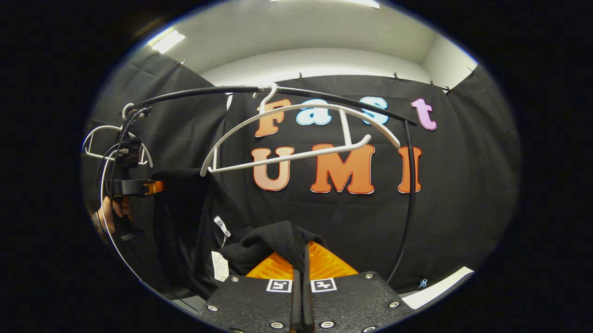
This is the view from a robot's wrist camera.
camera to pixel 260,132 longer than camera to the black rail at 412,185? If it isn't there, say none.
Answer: yes
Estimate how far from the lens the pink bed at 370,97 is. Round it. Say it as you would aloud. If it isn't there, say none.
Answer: none
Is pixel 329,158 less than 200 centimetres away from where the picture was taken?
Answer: yes
